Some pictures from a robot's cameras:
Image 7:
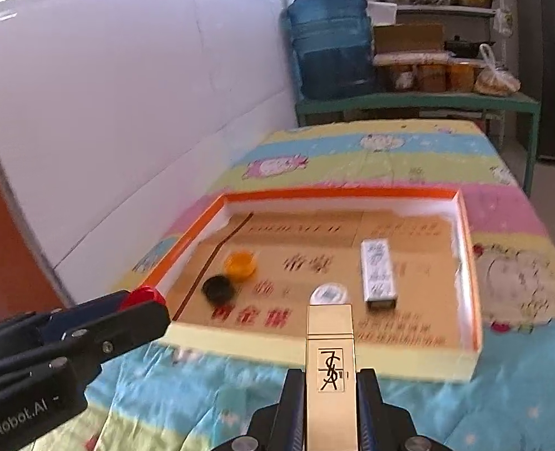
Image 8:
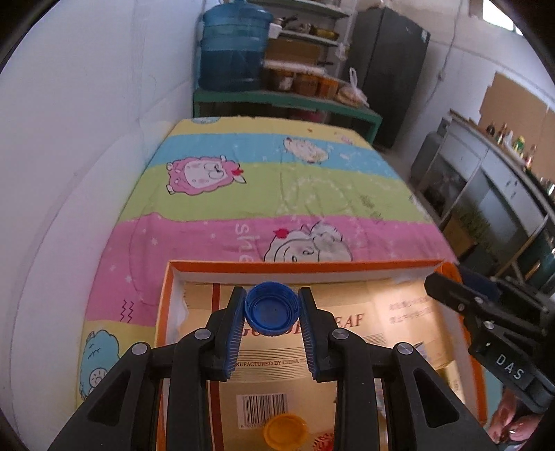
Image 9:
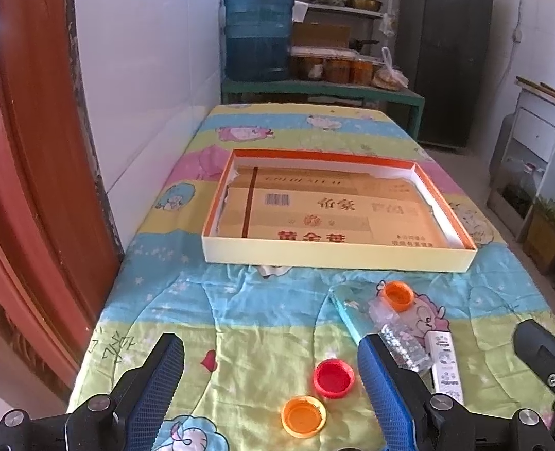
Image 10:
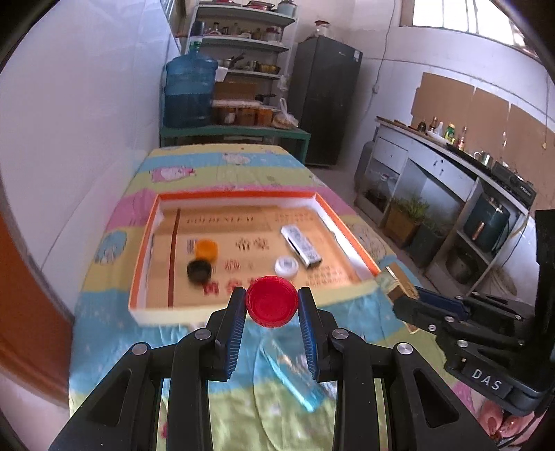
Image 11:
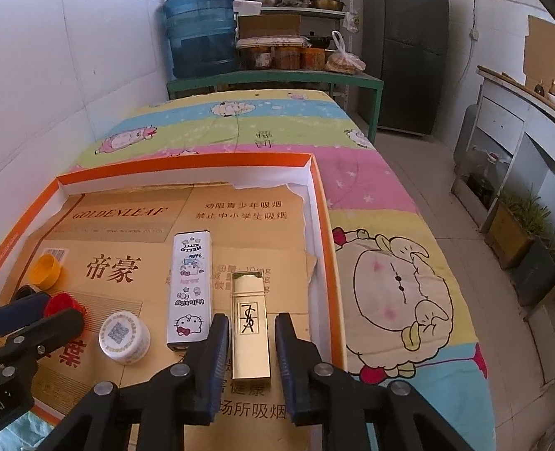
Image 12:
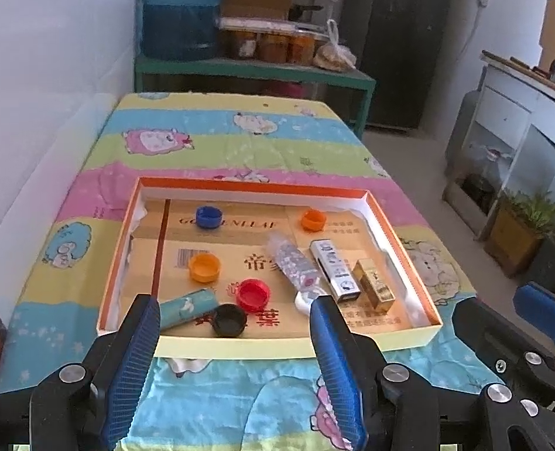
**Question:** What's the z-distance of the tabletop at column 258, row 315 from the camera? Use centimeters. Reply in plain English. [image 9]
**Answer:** Relative to the camera, the tabletop at column 258, row 315 sits at a depth of 27.0cm.

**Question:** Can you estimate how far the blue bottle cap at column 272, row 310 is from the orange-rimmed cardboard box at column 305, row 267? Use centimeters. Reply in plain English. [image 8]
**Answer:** distance from the orange-rimmed cardboard box at column 305, row 267 to the blue bottle cap at column 272, row 310 is roughly 7.3cm

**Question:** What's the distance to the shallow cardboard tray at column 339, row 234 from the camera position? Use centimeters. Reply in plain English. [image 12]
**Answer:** The depth of the shallow cardboard tray at column 339, row 234 is 44.5cm.

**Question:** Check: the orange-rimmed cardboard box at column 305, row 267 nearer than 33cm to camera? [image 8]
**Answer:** yes

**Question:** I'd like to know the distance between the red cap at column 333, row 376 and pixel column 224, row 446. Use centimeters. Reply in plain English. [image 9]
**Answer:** From the red cap at column 333, row 376 to pixel column 224, row 446 it is 9.9cm.

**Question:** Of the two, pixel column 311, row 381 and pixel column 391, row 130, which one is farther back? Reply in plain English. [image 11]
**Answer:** Of pixel column 311, row 381 and pixel column 391, row 130, the one with the larger depth is pixel column 391, row 130.

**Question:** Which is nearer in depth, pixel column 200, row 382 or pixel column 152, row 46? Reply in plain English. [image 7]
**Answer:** Comparing how far pixel column 200, row 382 and pixel column 152, row 46 are from the camera, the nearer is pixel column 200, row 382.

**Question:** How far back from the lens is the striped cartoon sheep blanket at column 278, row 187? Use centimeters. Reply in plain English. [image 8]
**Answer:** The camera's distance to the striped cartoon sheep blanket at column 278, row 187 comes out to 29.5cm.

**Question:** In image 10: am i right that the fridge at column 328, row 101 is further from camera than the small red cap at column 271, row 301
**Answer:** yes

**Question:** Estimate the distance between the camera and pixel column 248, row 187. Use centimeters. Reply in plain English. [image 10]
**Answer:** The camera sees pixel column 248, row 187 at a depth of 45.8cm.

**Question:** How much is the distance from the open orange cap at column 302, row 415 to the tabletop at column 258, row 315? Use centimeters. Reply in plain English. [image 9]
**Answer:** Going straight from the open orange cap at column 302, row 415 to the tabletop at column 258, row 315 covers 9.9cm.

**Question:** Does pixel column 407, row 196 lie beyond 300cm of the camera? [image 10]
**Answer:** no

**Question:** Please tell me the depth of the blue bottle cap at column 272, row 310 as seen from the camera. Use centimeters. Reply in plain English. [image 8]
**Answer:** From the lens, the blue bottle cap at column 272, row 310 is about 11.3cm away.

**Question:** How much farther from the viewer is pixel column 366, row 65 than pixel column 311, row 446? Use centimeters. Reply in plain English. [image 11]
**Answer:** Subtracting the depth of pixel column 311, row 446 from that of pixel column 366, row 65 gives 156.5cm.

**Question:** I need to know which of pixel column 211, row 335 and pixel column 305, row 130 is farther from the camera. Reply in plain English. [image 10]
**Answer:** Of the two, pixel column 211, row 335 and pixel column 305, row 130, the farther is pixel column 305, row 130.

